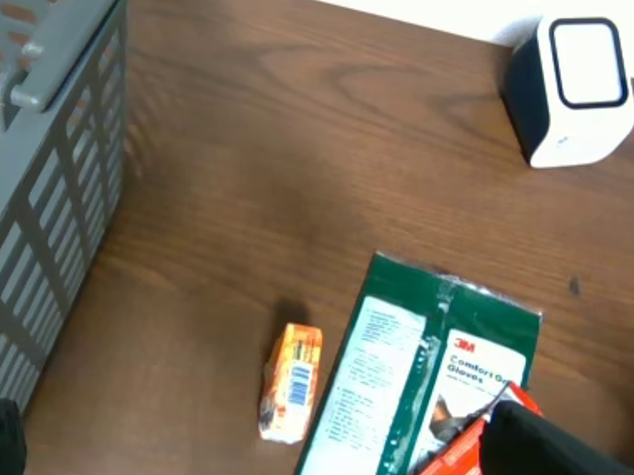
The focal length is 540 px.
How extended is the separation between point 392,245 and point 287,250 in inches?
3.67

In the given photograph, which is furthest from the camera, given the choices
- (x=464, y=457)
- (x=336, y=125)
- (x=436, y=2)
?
(x=436, y=2)

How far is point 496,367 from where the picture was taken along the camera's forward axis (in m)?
0.426

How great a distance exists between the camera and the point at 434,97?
0.565 m

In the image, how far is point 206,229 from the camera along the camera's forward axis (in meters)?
0.448

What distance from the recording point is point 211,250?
0.441 metres

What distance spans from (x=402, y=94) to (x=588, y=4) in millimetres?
198

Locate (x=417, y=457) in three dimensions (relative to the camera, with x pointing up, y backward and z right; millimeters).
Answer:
(-155, -392, 70)

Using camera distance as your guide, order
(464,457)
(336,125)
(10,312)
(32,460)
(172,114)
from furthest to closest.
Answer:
(336,125) → (172,114) → (464,457) → (32,460) → (10,312)

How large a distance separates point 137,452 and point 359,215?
0.264 meters

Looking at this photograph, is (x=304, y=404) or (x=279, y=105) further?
(x=279, y=105)

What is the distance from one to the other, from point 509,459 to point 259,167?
16.33 inches

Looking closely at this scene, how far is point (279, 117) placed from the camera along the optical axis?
1.680 ft

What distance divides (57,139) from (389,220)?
32.8 centimetres

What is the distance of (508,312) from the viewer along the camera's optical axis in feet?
1.487

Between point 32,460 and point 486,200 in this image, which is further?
point 486,200

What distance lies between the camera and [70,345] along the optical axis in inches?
15.13

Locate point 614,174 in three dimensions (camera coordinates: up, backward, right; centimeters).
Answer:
(6.3, -57.3, 29.1)

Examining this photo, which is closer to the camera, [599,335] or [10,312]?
[10,312]

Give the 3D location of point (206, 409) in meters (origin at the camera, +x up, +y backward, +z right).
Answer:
(-0.126, -0.390, -0.082)

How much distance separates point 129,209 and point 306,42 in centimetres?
25.9

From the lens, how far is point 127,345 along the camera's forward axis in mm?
394

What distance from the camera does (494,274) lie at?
493 mm
